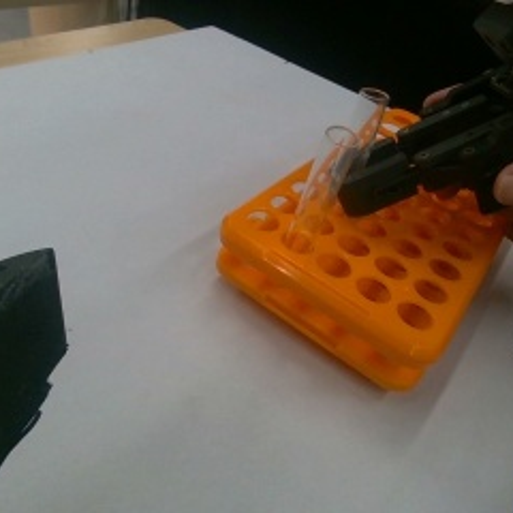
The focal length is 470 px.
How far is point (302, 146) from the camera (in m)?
0.417
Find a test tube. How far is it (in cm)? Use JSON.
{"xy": [336, 150], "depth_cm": 19.1}
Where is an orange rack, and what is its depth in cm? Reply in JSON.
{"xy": [372, 293], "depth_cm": 23.3}
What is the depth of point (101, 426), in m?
0.203
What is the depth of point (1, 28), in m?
2.093
